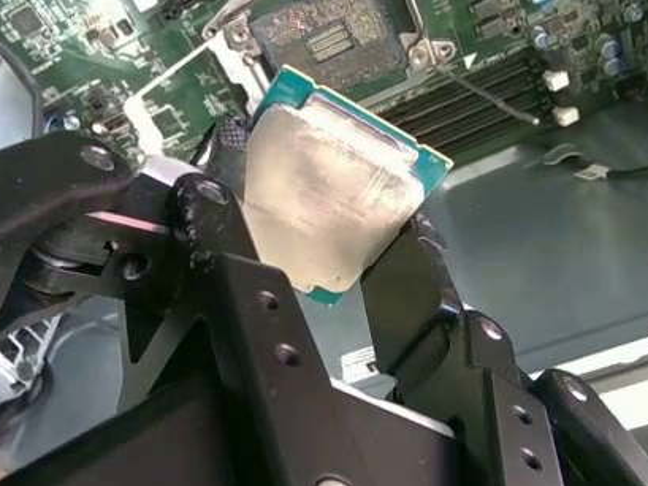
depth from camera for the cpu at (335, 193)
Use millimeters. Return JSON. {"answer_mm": 145}
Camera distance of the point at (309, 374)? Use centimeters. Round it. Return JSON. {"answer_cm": 8}
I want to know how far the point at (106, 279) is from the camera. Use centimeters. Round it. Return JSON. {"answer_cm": 10}
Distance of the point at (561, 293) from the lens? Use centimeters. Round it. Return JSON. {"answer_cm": 25}
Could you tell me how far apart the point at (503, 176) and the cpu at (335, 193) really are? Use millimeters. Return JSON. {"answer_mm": 200}
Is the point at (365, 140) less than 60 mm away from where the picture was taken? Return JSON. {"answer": false}
